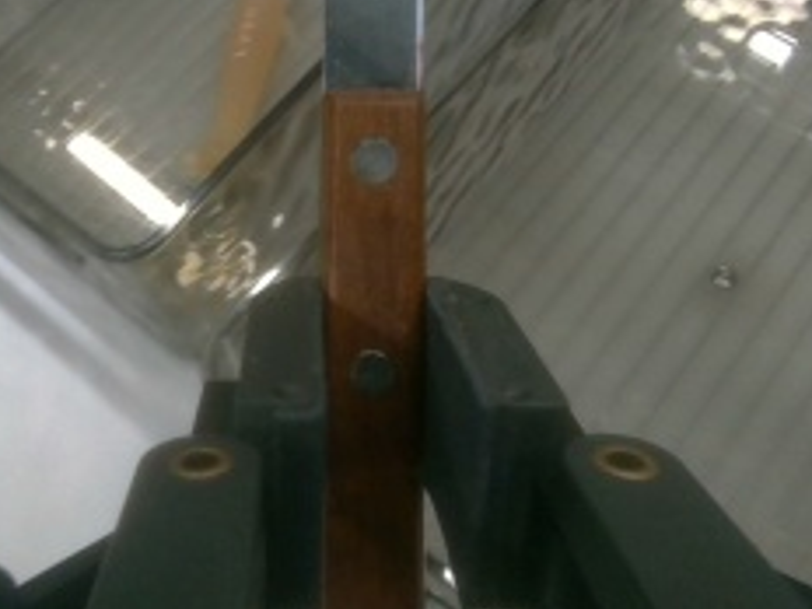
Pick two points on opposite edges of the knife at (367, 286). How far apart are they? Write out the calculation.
Actual span ≈ 1.2 cm
Endpoints: (323, 286), (425, 287)
Apparent span = √((425 - 323)² + (287 - 286)²) = 102 px
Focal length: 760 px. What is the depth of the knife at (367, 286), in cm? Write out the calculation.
Distance from the camera = focal length · actual span / apparent span = 760 · 1.2 / 102 = 8.9 cm
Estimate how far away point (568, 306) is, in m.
0.23
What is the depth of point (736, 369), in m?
0.22
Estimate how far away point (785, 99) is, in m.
0.25
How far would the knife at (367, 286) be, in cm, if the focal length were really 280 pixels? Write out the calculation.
Distance from the camera = focal length · actual span / apparent span = 280 · 1.2 / 102 = 3.3 cm
